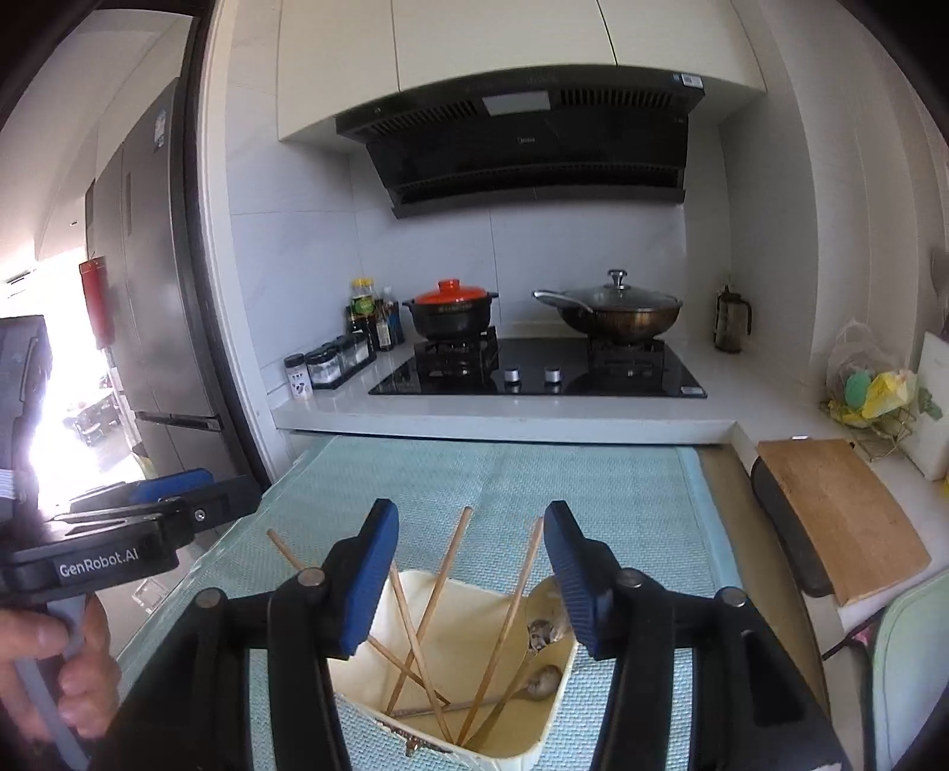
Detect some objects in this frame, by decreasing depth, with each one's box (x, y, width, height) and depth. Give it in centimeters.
- spice jar: [351, 278, 24, 39], 110.0 cm
- spice jar: [349, 330, 22, 34], 104.4 cm
- spice jar: [332, 333, 27, 41], 96.6 cm
- black gas stove: [369, 327, 338, 71], 90.1 cm
- spice jar: [305, 345, 37, 43], 87.7 cm
- black pot with orange lid: [403, 278, 95, 62], 84.5 cm
- spice jar: [284, 353, 29, 47], 82.1 cm
- black range hood: [336, 65, 369, 152], 70.4 cm
- cream plastic container: [329, 570, 248, 201], 26.2 cm
- metal spoon: [391, 664, 171, 55], 25.1 cm
- metal spoon: [464, 575, 107, 176], 21.4 cm

